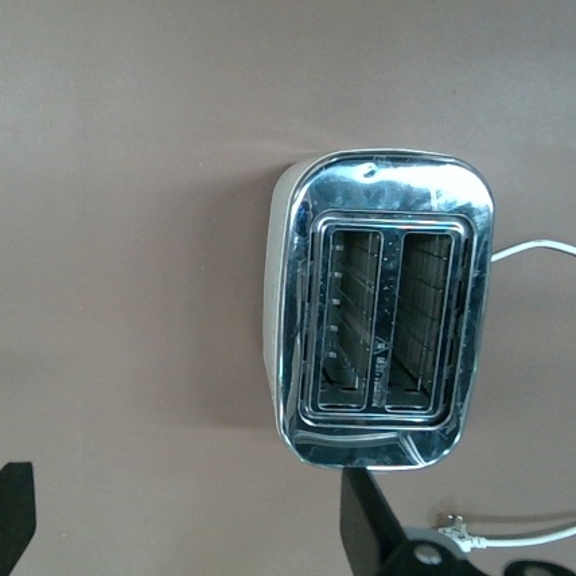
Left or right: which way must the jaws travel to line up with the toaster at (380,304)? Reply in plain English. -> With respect to the fingers, the toaster at (380,304) is located on the right.
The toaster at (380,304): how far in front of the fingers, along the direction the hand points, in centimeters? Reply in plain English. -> The approach depth from the fingertips to the toaster at (380,304) is about 22.8 cm.
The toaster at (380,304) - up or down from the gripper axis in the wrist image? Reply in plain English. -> In the wrist camera image, pointing straight at the toaster at (380,304) requires the gripper to move up.
